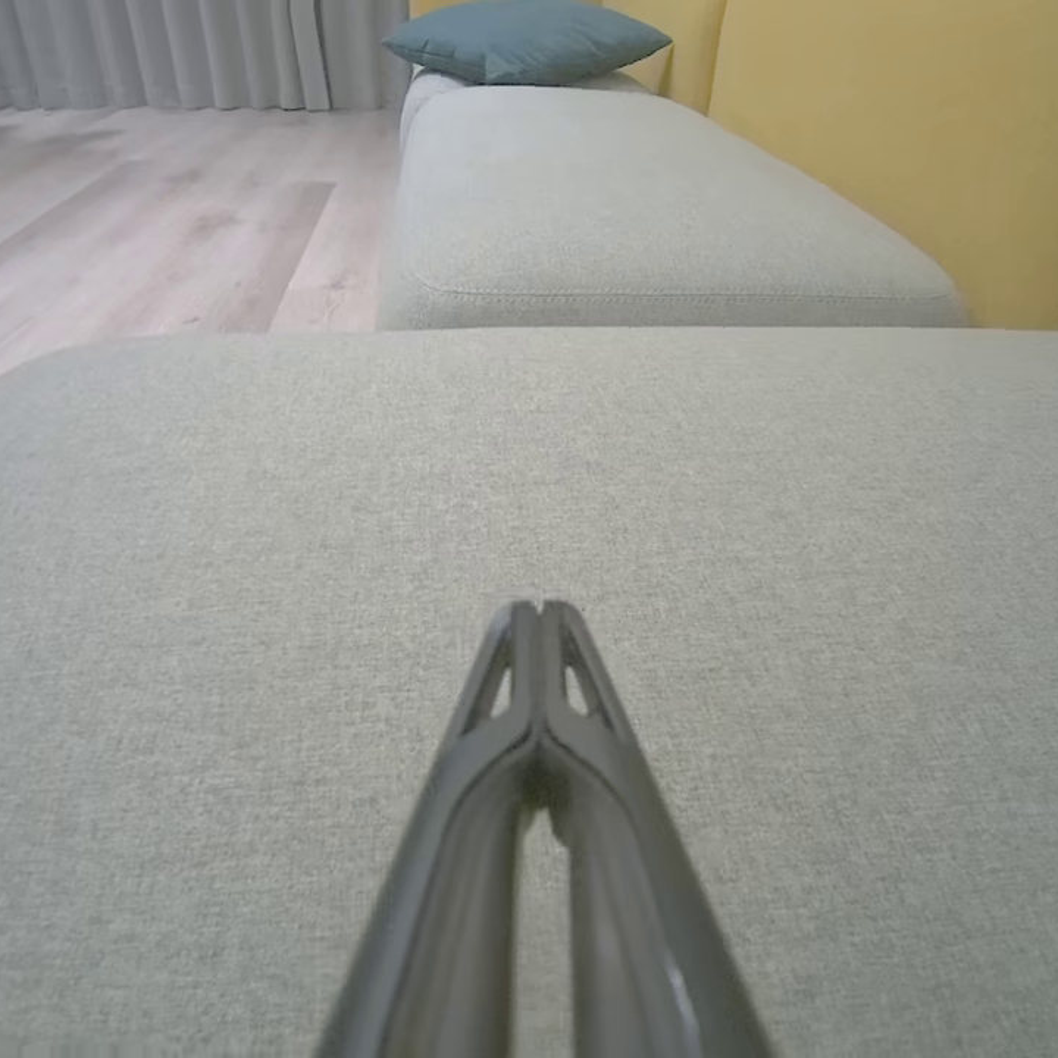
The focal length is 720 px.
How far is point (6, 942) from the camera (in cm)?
16.9
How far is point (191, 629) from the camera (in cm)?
23.9
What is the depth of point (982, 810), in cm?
20.0
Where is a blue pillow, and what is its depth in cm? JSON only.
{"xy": [498, 41], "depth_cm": 143.5}
